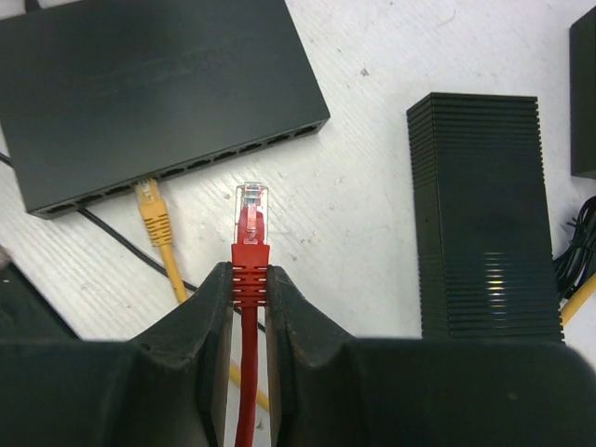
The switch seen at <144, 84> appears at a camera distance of 20 centimeters.
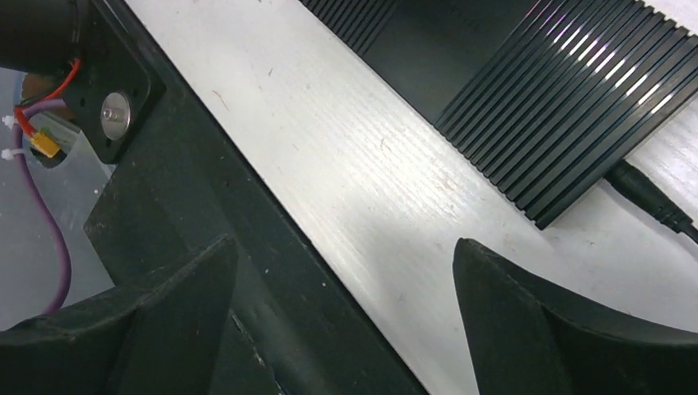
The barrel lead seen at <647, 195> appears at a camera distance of 13 centimeters.
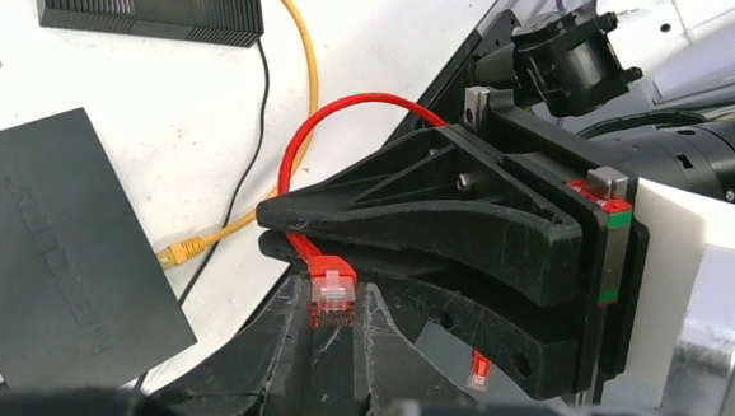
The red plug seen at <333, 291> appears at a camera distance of 13 centimeters.
